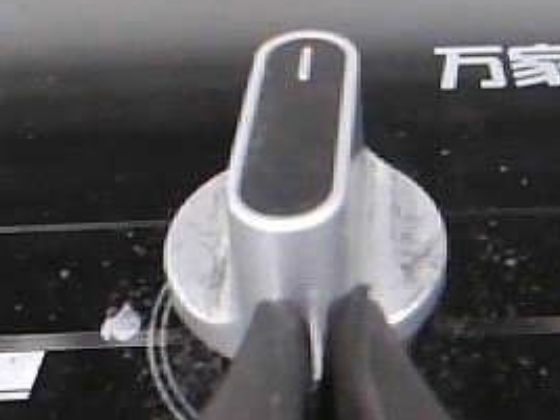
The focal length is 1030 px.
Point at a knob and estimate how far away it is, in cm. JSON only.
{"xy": [309, 217], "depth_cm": 13.0}
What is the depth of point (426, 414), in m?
0.08
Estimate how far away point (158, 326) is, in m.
0.17
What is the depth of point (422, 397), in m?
0.08
